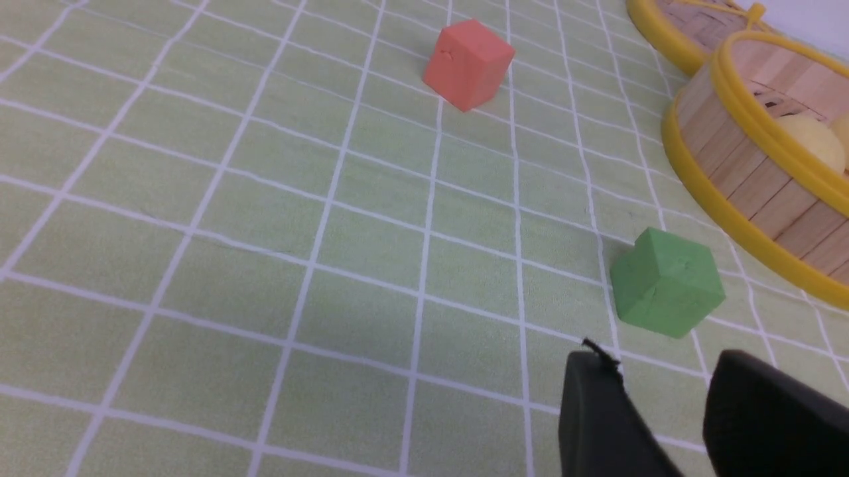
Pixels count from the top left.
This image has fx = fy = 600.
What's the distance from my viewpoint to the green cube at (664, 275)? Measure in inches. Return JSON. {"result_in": 10.6}
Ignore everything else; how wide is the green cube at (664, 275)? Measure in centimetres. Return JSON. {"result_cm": 5.3}
